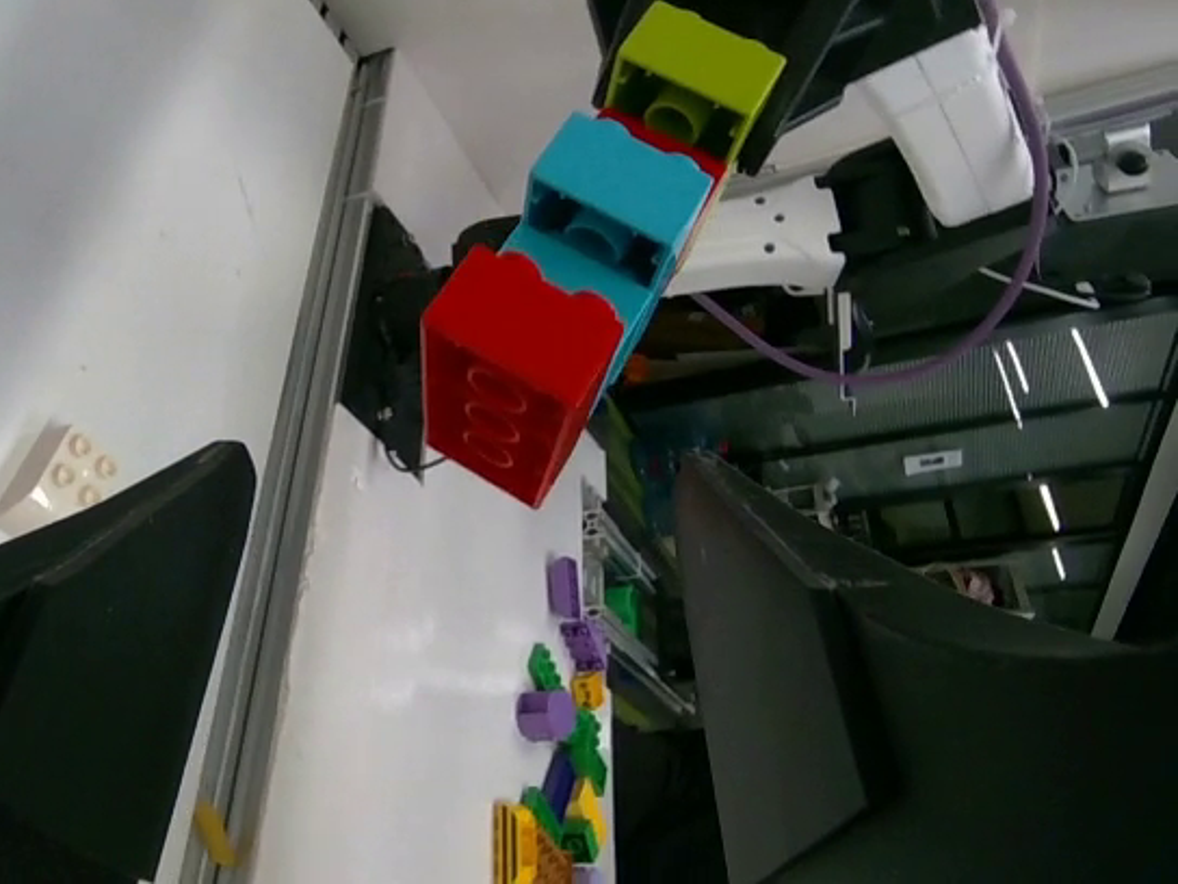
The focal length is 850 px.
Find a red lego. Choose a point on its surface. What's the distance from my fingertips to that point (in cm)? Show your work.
Where the fingertips would meet: at (450, 467), depth ≈ 14.9 cm
Red lego: at (516, 347), depth ≈ 14.6 cm
Ahead = object depth - fingertip depth = 14.6 - 14.9 = -0.3 cm
Right of the fingertips ≈ 1.1 cm
Down from the fingertips ≈ -2.1 cm
Distance = sqrt(ahead^2 + right^2 + down^2) = sqrt((-0.3)^2 + 1.1^2 + (-2.1)^2) = 2.4 cm
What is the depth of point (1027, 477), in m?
4.414
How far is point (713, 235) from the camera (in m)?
0.560
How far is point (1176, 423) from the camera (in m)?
4.082
